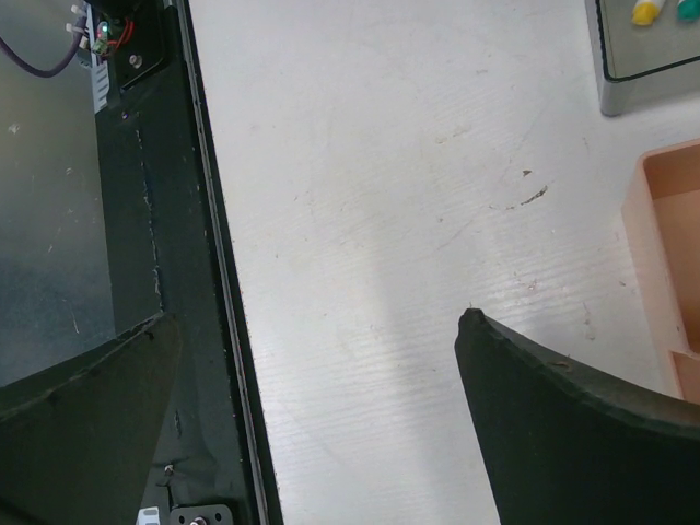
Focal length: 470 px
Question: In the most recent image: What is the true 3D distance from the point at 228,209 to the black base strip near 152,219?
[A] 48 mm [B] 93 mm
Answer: [B] 93 mm

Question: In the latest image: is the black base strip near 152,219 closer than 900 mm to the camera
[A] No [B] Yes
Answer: [B] Yes

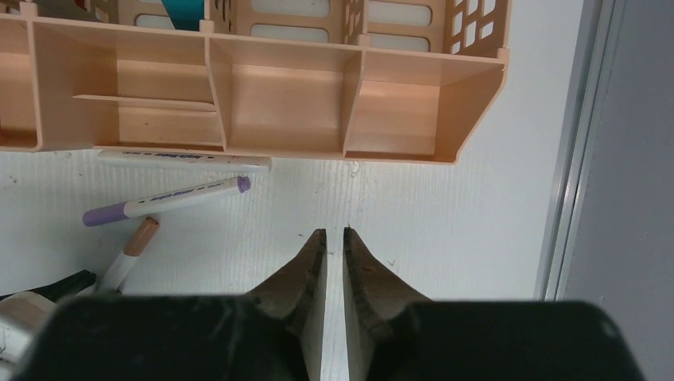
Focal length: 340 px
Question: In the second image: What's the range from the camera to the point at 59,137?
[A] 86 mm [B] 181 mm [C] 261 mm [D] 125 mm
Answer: [B] 181 mm

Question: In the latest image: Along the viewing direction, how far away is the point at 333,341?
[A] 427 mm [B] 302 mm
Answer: [B] 302 mm

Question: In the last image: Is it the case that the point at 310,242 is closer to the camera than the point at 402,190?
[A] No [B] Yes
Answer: [B] Yes

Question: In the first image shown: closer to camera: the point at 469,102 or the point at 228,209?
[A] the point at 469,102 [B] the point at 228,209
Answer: [A] the point at 469,102

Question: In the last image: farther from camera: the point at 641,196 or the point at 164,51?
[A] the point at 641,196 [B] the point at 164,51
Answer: [A] the point at 641,196

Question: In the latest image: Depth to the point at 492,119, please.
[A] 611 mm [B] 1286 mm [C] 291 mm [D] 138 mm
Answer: [C] 291 mm

